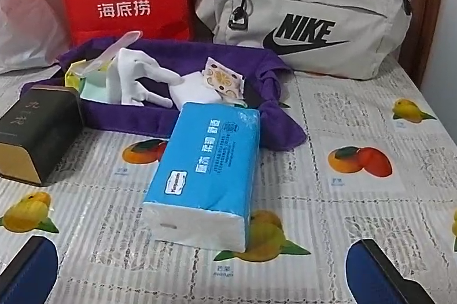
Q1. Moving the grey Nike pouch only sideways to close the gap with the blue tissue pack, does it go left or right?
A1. Left

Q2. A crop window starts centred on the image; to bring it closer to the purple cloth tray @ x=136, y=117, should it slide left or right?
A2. Left

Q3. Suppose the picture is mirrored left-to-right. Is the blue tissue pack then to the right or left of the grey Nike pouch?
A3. Right

